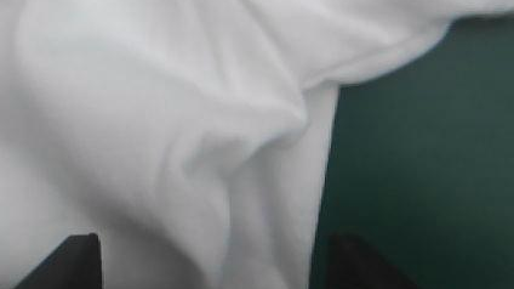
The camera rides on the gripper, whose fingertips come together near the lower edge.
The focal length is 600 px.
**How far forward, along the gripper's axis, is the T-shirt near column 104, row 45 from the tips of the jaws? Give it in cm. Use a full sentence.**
The remaining forward travel before the fingers are even with the T-shirt near column 104, row 45 is 4.0 cm.

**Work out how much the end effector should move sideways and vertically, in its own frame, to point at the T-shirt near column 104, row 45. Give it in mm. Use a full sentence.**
The sideways and vertical offset from the gripper's axis to the T-shirt near column 104, row 45 is 25 mm to the left and 39 mm up.

